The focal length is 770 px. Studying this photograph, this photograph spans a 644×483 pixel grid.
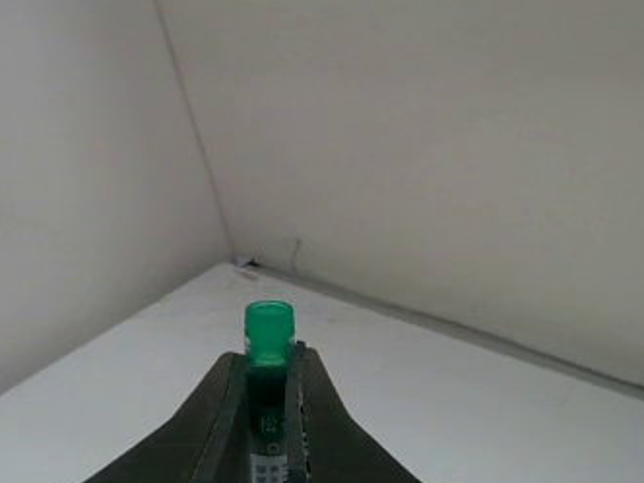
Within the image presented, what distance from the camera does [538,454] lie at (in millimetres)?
518

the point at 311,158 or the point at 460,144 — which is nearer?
the point at 460,144

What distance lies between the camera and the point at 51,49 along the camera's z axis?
2.401 feet

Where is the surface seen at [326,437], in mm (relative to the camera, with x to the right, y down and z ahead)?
(1, 25, 96)

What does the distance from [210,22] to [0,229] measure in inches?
11.22

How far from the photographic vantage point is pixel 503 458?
0.52m

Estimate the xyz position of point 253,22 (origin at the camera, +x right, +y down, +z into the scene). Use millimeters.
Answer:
(-64, -202, 712)

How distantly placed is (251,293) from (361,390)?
0.724 ft

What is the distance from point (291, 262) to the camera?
32.84 inches

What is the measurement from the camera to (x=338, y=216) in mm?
746

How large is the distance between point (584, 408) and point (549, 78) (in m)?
0.23

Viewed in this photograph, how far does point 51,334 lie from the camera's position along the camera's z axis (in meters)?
0.77

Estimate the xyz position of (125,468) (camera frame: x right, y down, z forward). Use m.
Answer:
(-0.023, 0.026, 0.087)

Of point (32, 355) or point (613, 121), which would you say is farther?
point (32, 355)

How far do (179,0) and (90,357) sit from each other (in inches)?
14.45

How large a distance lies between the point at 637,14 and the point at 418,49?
171 millimetres

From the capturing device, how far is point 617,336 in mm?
572

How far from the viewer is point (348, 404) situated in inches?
23.78

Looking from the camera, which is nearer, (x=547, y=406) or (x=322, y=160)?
(x=547, y=406)

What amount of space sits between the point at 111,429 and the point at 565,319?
1.237 feet

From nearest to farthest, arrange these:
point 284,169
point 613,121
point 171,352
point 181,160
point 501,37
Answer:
point 613,121 < point 501,37 < point 171,352 < point 284,169 < point 181,160

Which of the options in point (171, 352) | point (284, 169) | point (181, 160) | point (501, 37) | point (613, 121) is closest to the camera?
point (613, 121)

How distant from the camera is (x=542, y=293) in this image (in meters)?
0.61
